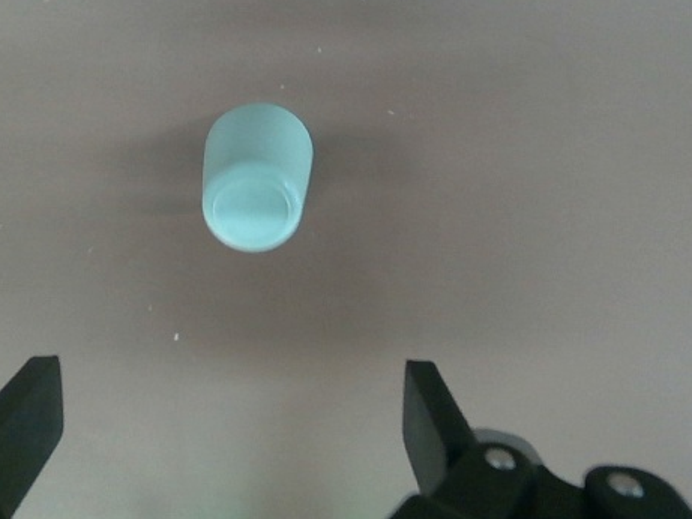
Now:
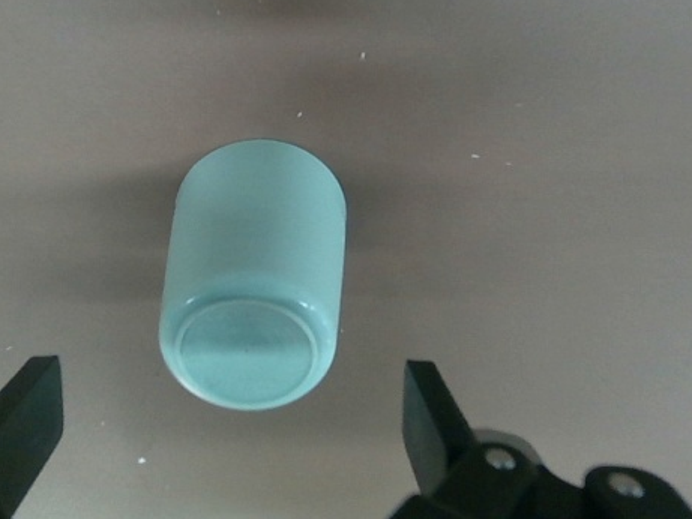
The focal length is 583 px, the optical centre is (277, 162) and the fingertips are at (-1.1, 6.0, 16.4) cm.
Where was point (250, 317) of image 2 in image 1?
[254, 190]
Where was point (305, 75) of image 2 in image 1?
[290, 64]
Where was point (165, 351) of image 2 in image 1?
[206, 212]
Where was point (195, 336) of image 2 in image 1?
[223, 201]
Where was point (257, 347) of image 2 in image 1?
[258, 209]
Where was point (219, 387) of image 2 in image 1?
[236, 234]
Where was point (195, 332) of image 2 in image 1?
[224, 198]
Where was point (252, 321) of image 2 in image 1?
[256, 193]
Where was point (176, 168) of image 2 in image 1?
[203, 122]
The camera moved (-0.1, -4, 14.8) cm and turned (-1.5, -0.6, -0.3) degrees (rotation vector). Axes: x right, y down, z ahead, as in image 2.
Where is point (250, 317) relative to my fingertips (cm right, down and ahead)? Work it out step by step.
In image 1: (254, 190)
Lens distortion: small
Without the rotation = (254, 190) rotated by (1.5, 0.6, 0.3) degrees = (260, 175)
Shift in y = 175 - 317 = -142 px
Pixels from centre = 175 - 162 = 13 px
Depth = (focal length · move down - pixels from centre · move ahead) / shift = (583 · (-4) - 13 · 14.8) / (-142) = (-2332 - 192.4) / (-142) = -2524.4 / (-142) = 17.8 cm
Right of the camera = (x - centre x) · depth / focal length = (250 - 277) · 17.8 / 583 = -0.8 cm
Down from the camera = (y - centre y) · depth / focal length = (317 - 162) · 17.8 / 583 = 4.7 cm
From the fingertips = (right, down, depth) - fingertips = (-0.8, 4.7, 17.8) - (-1.1, 6.0, 16.4) = (0.3, -1.3, 1.4) cm
Would closing now pinch that exact spot? maybe
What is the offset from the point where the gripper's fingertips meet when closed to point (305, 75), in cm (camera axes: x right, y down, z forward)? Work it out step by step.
In image 1: (290, 64)
Lens distortion: small
Without the rotation = (290, 64) rotated by (1.5, 0.6, 0.3) degrees = (297, 48)
Shift in y = 48 - 75 = -27 px
Pixels from centre = 48 - 162 = -114 px
Depth = (focal length · move down - pixels from centre · move ahead) / shift = (583 · (-4) - (-114) · 14.8) / (-27) = (-2332 - (-1687.2)) / (-27) = -644.8 / (-27) = 23.9 cm
Right of the camera = (x - centre x) · depth / focal length = (305 - 277) · 23.9 / 583 = 1.1 cm
Down from the camera = (y - centre y) · depth / focal length = (75 - 162) · 23.9 / 583 = -3.6 cm
From the fingertips = (right, down, depth) - fingertips = (1.1, -3.6, 23.9) - (-1.1, 6.0, 16.4) = (2.2, -9.6, 7.5) cm
Would closing now pinch that exact spot? no
